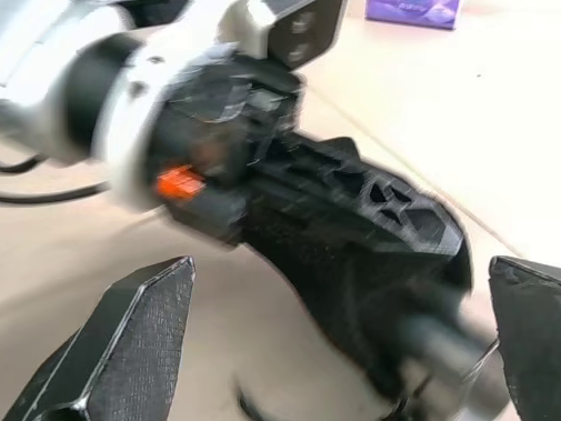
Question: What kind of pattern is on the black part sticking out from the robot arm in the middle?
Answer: A lattice of angular cutouts

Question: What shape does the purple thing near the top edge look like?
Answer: Rectangular, like a small box

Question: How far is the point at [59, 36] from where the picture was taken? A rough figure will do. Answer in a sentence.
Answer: The camera is 15 centimeters from the point at [59, 36].

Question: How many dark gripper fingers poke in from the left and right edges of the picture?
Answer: There are two, one on each side.

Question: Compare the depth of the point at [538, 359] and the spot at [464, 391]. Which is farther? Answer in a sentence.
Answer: The spot at [464, 391] lies farther out.

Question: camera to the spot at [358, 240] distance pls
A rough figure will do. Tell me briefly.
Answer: Roughly 13 centimeters.

